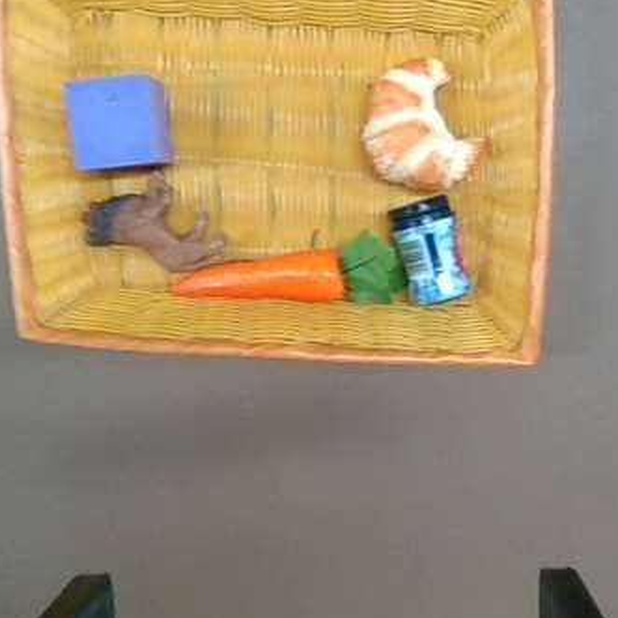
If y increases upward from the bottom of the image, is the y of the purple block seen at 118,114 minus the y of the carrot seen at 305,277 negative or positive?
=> Positive
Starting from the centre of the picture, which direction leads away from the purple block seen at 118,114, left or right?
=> Right
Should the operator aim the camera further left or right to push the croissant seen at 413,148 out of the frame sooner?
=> Left
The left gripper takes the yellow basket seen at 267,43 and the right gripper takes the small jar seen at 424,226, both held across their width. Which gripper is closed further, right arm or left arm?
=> Right arm
